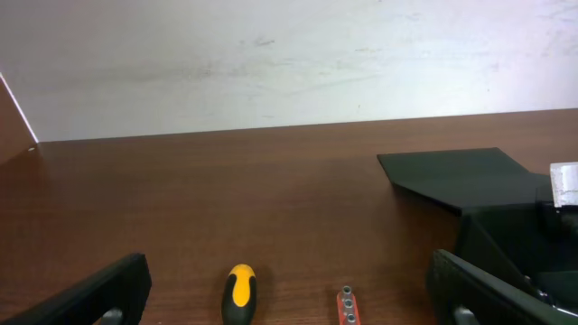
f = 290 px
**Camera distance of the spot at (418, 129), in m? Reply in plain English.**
From the viewpoint of this photo, the spot at (418, 129) is 0.577 meters away.

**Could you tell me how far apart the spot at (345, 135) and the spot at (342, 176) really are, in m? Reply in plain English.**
The spot at (345, 135) and the spot at (342, 176) sit about 0.145 meters from each other.

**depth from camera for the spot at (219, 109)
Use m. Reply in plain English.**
The spot at (219, 109) sits 0.596 meters from the camera.

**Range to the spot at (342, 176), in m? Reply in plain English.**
The spot at (342, 176) sits 0.447 meters from the camera.

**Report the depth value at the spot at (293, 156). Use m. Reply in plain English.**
The estimated depth of the spot at (293, 156) from the camera is 0.508 meters.

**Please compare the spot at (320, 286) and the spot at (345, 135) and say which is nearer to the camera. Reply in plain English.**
Between the spot at (345, 135) and the spot at (320, 286), the nearer to the camera turns out to be the spot at (320, 286).

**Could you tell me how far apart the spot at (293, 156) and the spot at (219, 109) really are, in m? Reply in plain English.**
Taking depth into account, the spot at (293, 156) and the spot at (219, 109) are 0.200 meters apart.

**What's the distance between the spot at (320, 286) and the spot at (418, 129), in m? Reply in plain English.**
Going straight from the spot at (320, 286) to the spot at (418, 129) covers 0.415 meters.

